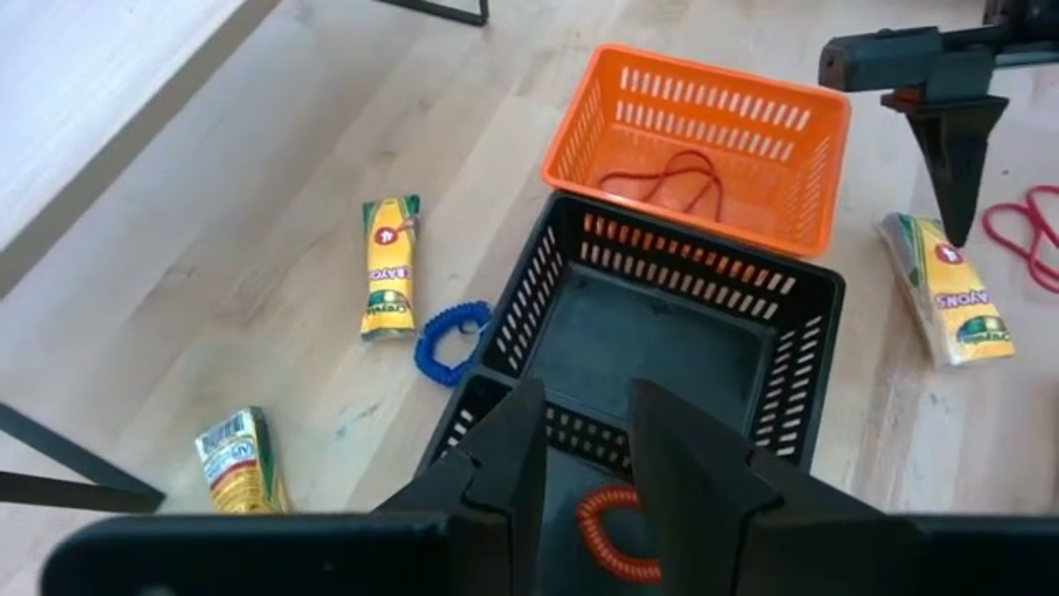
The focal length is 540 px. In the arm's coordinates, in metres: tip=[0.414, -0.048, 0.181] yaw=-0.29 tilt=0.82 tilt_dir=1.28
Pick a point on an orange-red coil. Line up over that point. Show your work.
Orange-red coil: at (609, 528)
Where the gripper would land: (554, 503)
Offset right in the image ≈ 0.027 m
Offset up in the image ≈ -0.013 m
Image right, in the arm's axes = (cos(yaw), sin(yaw)) = (cos(-0.29), sin(-0.29)) = (0.958, -0.286)
Image up, in the arm's axes = (-sin(yaw), cos(yaw)) = (0.286, 0.958)
Move = offset right · image right + offset up · image up = 0.027 · (0.958, -0.286) + (-0.013) · (0.286, 0.958) = (0.022, -0.020) m
Target = tip + move = (0.414, -0.048) + (0.022, -0.020) = (0.436, -0.068) m
Distance to move = √(0.022² + (-0.020)²) = 0.030 m
Lined up already (within 0.02 m)? 0.030 ≥ 0.02, so no
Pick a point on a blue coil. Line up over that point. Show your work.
Blue coil: at (449, 340)
Where the gripper would land: (554, 503)
Offset right in the image ≈ -0.060 m
Offset up in the image ≈ 0.091 m
Image right, in the arm's axes = (cos(yaw), sin(yaw)) = (cos(-0.29), sin(-0.29)) = (0.958, -0.286)
Image up, in the arm's axes = (-sin(yaw), cos(yaw)) = (0.286, 0.958)
Move = offset right · image right + offset up · image up = -0.060 · (0.958, -0.286) + 0.091 · (0.286, 0.958) = (-0.031, 0.104) m
Target = tip + move = (0.414, -0.048) + (-0.031, 0.104) = (0.383, 0.056) m
Distance to move = √((-0.031)² + 0.104²) = 0.109 m
Lined up already (within 0.02 m)? 0.109 ≥ 0.02, so no
